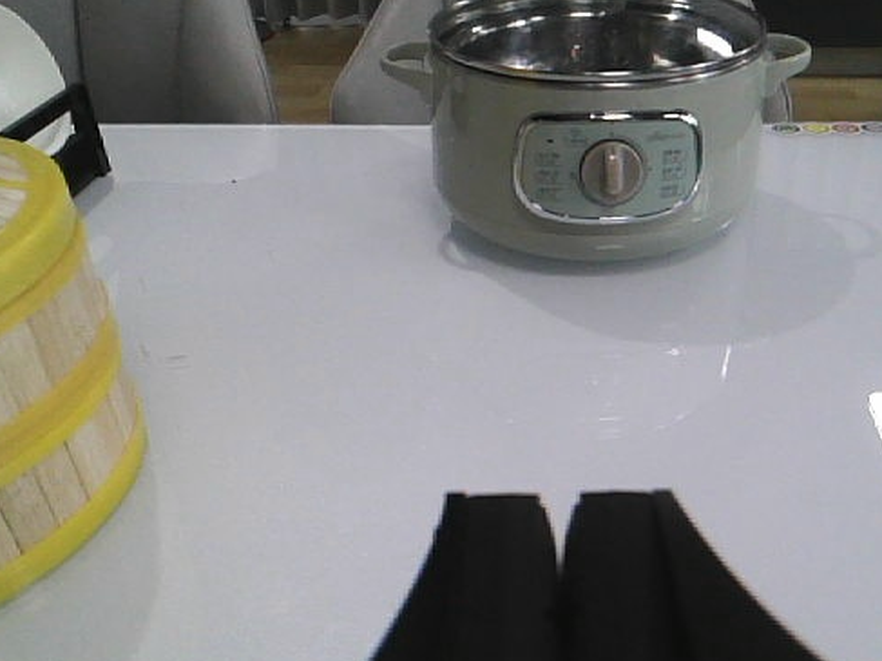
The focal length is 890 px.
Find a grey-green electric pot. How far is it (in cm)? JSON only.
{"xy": [603, 149], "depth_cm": 55.2}
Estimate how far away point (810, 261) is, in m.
0.643
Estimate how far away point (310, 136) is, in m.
0.847
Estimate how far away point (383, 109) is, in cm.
92.0
